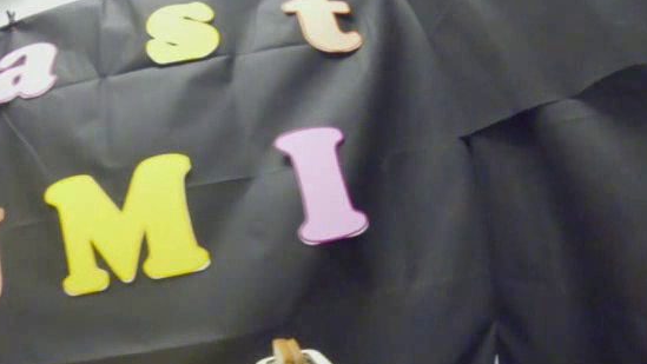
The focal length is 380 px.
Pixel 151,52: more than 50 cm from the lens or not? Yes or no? yes
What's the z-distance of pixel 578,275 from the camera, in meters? around 0.613 m
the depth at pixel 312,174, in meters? around 0.843 m
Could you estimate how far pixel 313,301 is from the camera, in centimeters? around 78.1 cm
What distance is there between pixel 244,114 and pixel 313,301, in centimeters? around 50.6 cm
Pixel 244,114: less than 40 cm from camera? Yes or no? no
